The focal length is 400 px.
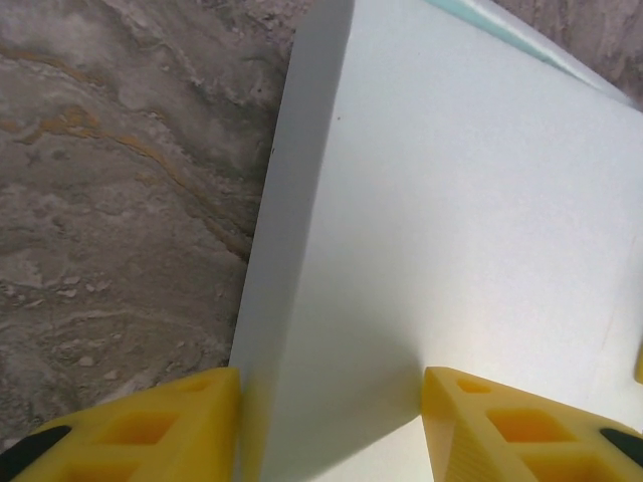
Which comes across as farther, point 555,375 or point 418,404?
point 555,375

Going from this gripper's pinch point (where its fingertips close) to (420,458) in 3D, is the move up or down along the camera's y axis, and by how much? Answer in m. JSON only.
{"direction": "down", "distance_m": 0.018}

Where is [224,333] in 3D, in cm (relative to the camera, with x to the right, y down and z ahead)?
(-2.9, 2.7, 11.4)

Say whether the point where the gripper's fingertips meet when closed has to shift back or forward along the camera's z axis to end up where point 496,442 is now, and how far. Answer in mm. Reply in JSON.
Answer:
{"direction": "back", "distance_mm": 34}

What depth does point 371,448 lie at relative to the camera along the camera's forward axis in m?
0.09

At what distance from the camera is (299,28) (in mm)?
110

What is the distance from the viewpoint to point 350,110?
0.256ft

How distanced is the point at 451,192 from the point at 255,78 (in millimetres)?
64

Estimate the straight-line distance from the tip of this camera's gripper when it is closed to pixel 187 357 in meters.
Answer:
0.04

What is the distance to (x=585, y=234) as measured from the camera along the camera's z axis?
11.0 cm

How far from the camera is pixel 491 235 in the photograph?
3.78 inches

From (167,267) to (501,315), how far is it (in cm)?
8.7

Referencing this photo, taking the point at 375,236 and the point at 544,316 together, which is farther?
the point at 544,316

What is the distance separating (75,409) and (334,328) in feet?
0.22

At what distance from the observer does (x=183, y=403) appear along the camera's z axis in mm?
72

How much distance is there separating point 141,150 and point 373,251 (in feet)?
0.20

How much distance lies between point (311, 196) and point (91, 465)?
0.06m

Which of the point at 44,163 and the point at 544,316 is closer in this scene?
the point at 44,163

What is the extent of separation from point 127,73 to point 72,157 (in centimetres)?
2.3

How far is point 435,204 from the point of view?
0.289 ft

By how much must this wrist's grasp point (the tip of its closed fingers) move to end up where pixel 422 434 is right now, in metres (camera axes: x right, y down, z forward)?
(0.022, 0.011, 0.001)

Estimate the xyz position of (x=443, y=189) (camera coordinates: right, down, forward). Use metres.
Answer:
(0.026, -0.012, 0.089)

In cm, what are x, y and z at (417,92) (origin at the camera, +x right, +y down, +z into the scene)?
(1.9, -3.1, 8.3)

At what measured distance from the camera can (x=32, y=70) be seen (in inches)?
3.20

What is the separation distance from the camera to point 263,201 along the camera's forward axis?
0.368 feet
